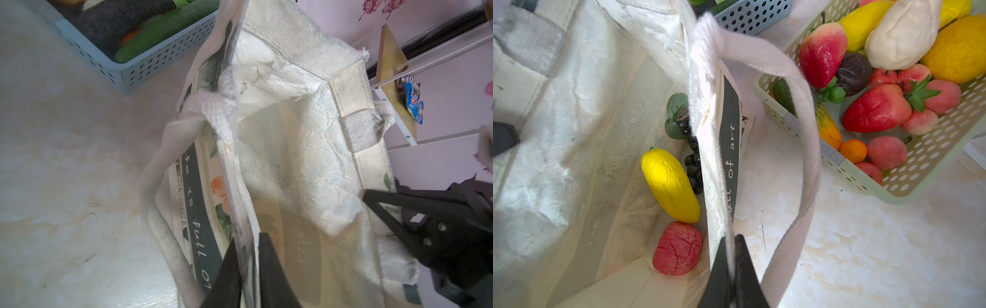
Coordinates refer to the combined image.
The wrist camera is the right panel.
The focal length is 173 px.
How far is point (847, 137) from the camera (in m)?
0.26
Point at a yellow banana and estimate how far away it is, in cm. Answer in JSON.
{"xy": [670, 185], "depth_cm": 22.3}
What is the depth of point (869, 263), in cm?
22.7
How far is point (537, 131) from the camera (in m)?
0.15
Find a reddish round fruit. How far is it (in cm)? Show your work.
Pixel: (678, 248)
Opposite edges: (658, 242), (699, 257)
Size in the image = √((699 − 658)² + (257 − 242)²) = 44 px
Actual size ≈ 6.1 cm
Distance from the camera = focal length × actual size ÷ size in the image = 173 × 6.1 ÷ 44 = 24.0 cm
